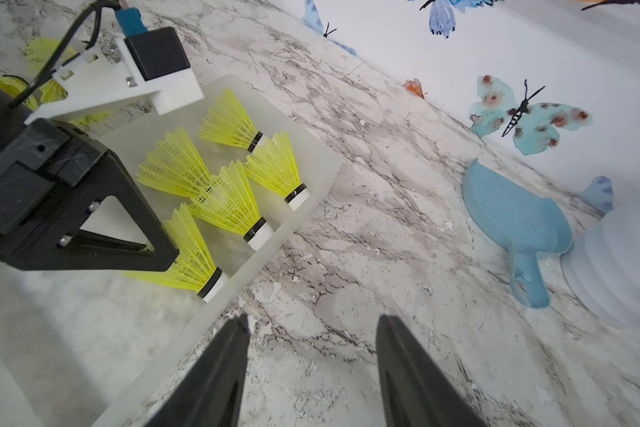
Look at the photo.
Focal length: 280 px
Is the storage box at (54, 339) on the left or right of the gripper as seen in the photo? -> left
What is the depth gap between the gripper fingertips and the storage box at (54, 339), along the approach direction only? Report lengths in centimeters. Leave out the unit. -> 6.9
